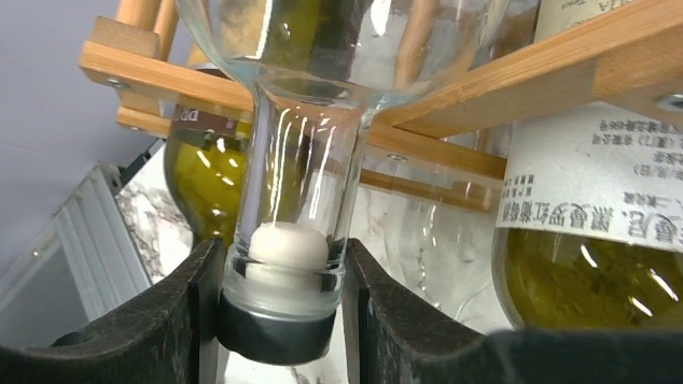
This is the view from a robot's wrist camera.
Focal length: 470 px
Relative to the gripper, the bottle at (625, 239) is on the right.
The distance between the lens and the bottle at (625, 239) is 112 millimetres.
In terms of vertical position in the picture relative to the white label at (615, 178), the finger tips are further down.
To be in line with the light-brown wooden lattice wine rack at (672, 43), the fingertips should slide 65 millimetres to the right.
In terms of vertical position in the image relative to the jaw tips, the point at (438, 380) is further down.
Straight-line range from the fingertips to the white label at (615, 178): 92 millimetres.
